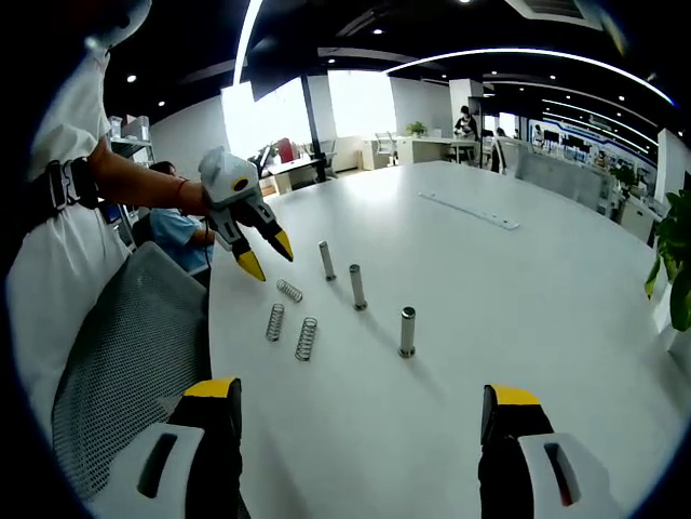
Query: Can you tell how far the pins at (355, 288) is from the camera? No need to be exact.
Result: In this image, the depth of the pins at (355, 288) is roughly 26 cm.
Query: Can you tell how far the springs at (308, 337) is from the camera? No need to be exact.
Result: In this image, the depth of the springs at (308, 337) is roughly 24 cm.
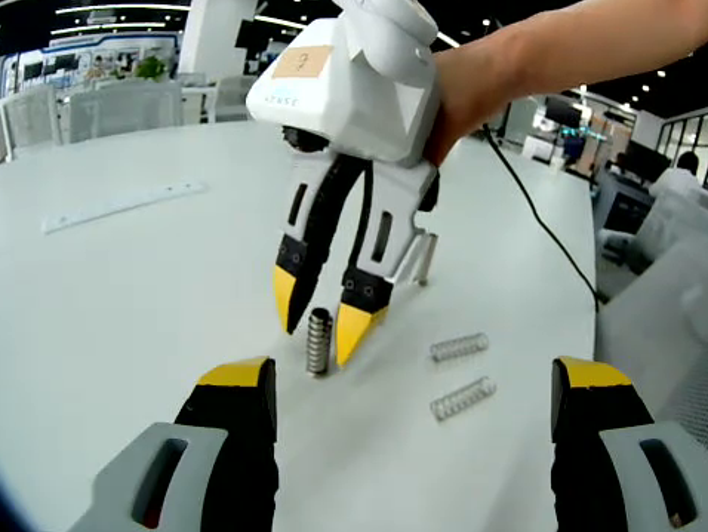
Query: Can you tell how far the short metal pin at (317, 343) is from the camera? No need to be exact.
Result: In this image, the depth of the short metal pin at (317, 343) is roughly 20 cm.
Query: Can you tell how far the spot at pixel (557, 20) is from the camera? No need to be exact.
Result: In this image, the depth of the spot at pixel (557, 20) is roughly 12 cm.
